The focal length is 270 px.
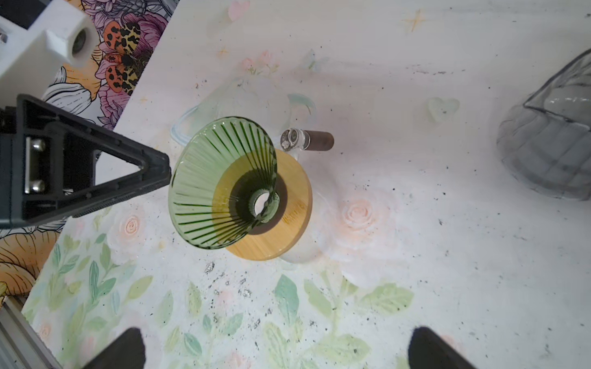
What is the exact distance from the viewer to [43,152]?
0.463ft

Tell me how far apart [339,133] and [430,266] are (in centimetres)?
18.6

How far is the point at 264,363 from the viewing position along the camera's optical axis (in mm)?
321

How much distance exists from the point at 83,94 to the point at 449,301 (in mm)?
718

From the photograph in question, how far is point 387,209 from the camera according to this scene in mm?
330

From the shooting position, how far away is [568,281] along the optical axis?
0.262 metres

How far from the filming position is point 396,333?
0.290m

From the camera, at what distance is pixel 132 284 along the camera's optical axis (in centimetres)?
42.0

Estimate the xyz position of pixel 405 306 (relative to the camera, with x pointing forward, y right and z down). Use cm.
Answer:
(29.5, 11.4, 12.0)

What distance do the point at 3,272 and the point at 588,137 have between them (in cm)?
86.3

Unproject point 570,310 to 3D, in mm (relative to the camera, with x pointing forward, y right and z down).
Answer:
(255, 239, 102)

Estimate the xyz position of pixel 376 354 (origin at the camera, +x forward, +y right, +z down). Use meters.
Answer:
(0.290, 0.082, 0.165)

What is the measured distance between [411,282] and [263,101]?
0.319 metres

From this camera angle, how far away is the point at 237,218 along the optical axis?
25.2cm

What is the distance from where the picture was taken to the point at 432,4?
394 millimetres

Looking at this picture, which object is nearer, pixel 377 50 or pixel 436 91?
pixel 436 91

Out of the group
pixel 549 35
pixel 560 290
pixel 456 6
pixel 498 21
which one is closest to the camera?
pixel 560 290

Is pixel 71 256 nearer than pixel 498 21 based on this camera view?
No

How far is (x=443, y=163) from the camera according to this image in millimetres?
326

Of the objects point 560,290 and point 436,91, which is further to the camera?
point 436,91

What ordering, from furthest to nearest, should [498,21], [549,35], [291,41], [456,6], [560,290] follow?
[291,41] > [456,6] > [498,21] > [549,35] > [560,290]

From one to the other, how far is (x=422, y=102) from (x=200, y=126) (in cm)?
34.8

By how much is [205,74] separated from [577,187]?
20.76 inches
